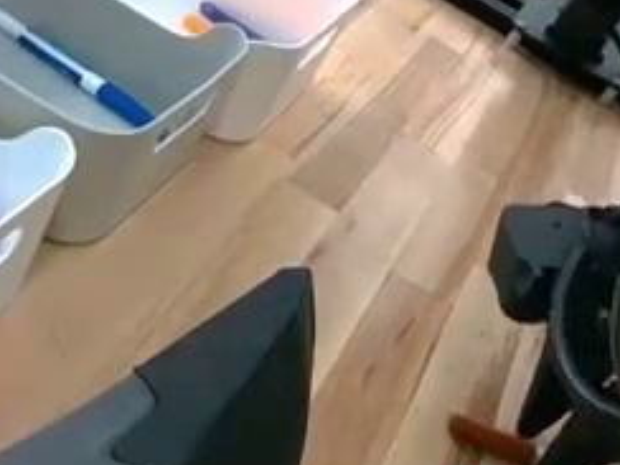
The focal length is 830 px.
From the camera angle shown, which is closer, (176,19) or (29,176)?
(29,176)

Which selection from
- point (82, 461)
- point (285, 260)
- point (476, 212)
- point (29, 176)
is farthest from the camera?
point (476, 212)

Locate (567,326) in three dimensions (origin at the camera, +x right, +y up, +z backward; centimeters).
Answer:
(11.0, -4.0, -34.3)

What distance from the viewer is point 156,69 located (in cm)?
48.7

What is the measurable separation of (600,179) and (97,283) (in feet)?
1.400

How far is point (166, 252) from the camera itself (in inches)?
17.21

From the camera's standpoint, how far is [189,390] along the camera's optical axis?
7.3cm

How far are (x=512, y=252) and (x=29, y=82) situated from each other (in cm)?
29.5

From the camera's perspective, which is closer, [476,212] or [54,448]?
[54,448]

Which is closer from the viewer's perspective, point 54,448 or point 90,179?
point 54,448

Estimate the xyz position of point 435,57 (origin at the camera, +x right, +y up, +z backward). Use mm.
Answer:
(111, 153, -702)

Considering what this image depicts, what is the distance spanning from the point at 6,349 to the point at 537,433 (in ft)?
0.857

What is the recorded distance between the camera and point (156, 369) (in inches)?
3.04

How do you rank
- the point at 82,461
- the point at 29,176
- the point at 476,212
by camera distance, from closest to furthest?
the point at 82,461 → the point at 29,176 → the point at 476,212

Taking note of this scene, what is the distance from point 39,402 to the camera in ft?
1.167

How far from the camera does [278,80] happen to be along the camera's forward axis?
1.605 feet

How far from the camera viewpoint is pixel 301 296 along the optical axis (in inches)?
3.80

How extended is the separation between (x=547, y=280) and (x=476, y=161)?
27.6cm

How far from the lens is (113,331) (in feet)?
1.286

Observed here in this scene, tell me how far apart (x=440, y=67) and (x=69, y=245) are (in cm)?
38.8

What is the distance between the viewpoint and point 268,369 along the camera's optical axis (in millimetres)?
80

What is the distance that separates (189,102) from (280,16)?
0.676 ft

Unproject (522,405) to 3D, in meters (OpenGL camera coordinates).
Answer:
(0.117, -0.094, -0.447)
